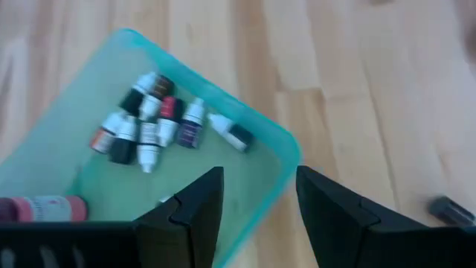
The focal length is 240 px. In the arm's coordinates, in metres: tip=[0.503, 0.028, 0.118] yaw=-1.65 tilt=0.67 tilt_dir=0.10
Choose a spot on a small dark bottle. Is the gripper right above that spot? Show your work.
Small dark bottle: pixel (121, 152)
Going straight down, the gripper lands at: (268, 195)
Error right in the image ≈ -0.136 m
Error up in the image ≈ 0.039 m
Image right, in the arm's axes = (cos(yaw), sin(yaw)) = (cos(-1.65), sin(-1.65)) = (-0.079, -0.997)
Image up, in the arm's axes = (-sin(yaw), cos(yaw)) = (0.997, -0.079)
Move = error right × image right + error up × image up = -0.136 × (-0.079, -0.997) + 0.039 × (0.997, -0.079) = (0.050, 0.133) m
Target = tip + move = (0.503, 0.028) + (0.050, 0.133) = (0.553, 0.161) m
Length of the move = √(0.050² + 0.133²) = 0.142 m
Lined up (within 0.02 m)? 0.142 ≥ 0.02, so no
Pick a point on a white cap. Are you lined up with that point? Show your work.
White cap: pixel (222, 123)
Going straight down, the gripper lands at: (268, 195)
Error right in the image ≈ -0.040 m
Error up in the image ≈ 0.064 m
Image right, in the arm's axes = (cos(yaw), sin(yaw)) = (cos(-1.65), sin(-1.65)) = (-0.079, -0.997)
Image up, in the arm's axes = (-sin(yaw), cos(yaw)) = (0.997, -0.079)
Move = error right × image right + error up × image up = -0.040 × (-0.079, -0.997) + 0.064 × (0.997, -0.079) = (0.067, 0.035) m
Target = tip + move = (0.503, 0.028) + (0.067, 0.035) = (0.570, 0.063) m
Length of the move = √(0.067² + 0.035²) = 0.076 m
Lined up (within 0.02 m)? 0.076 ≥ 0.02, so no
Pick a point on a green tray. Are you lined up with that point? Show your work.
Green tray: pixel (53, 166)
Going straight down, the gripper lands at: (268, 195)
Error right in the image ≈ -0.213 m
Error up in the image ≈ 0.029 m
Image right, in the arm's axes = (cos(yaw), sin(yaw)) = (cos(-1.65), sin(-1.65)) = (-0.079, -0.997)
Image up, in the arm's axes = (-sin(yaw), cos(yaw)) = (0.997, -0.079)
Move = error right × image right + error up × image up = -0.213 × (-0.079, -0.997) + 0.029 × (0.997, -0.079) = (0.046, 0.210) m
Target = tip + move = (0.503, 0.028) + (0.046, 0.210) = (0.549, 0.238) m
Length of the move = √(0.046² + 0.210²) = 0.215 m
Lined up (within 0.02 m)? 0.215 ≥ 0.02, so no
